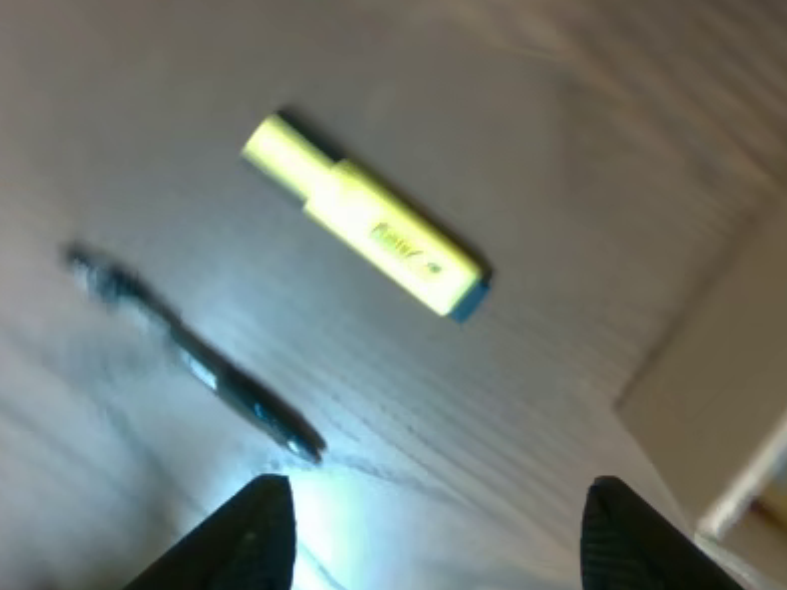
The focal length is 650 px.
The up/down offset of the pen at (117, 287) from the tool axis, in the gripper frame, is 5.6 cm down.
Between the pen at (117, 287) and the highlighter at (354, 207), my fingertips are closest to the highlighter.
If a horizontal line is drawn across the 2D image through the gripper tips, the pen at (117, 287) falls above it.
